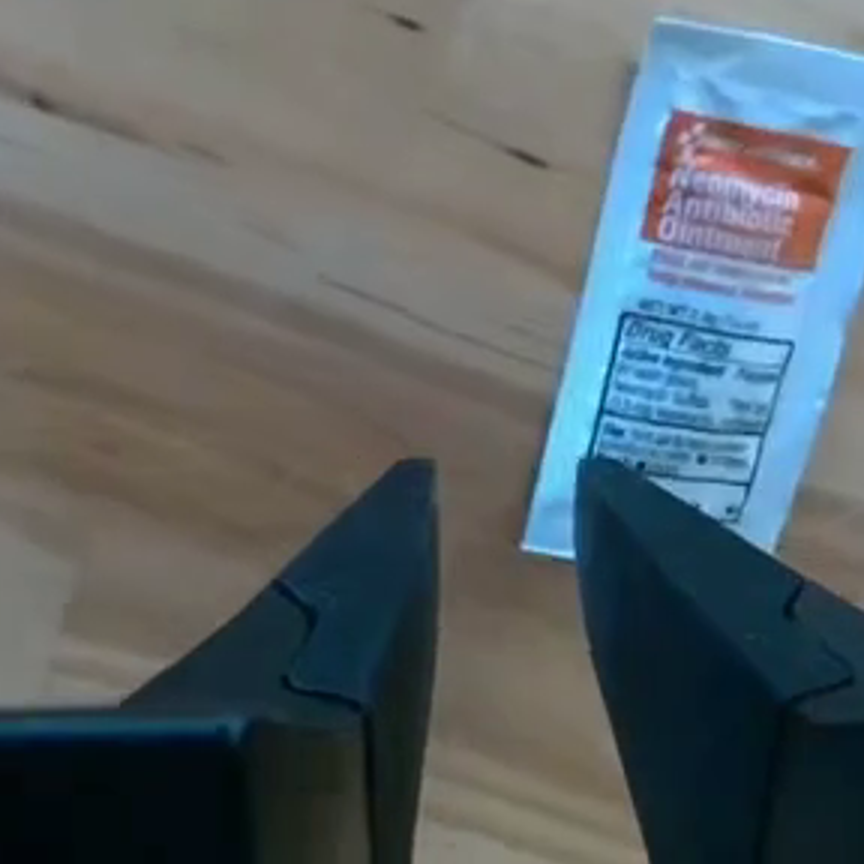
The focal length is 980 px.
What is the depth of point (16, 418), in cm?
10.9
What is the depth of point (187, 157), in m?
0.104
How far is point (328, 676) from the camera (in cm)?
6.2
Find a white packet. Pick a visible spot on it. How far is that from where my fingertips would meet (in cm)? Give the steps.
Where the fingertips would meet: at (517, 496), depth: about 10.9 cm
White packet: at (772, 121), depth: about 10.8 cm
Forward = object depth - fingertip depth = 10.8 - 10.9 = -0.1 cm
Right of the fingertips: about 2.8 cm
Down from the fingertips: about -4.2 cm
Straight-line distance = sqrt(forward^2 + right^2 + down^2) = sqrt((-0.1)^2 + 2.8^2 + (-4.2)^2) = 5.0 cm
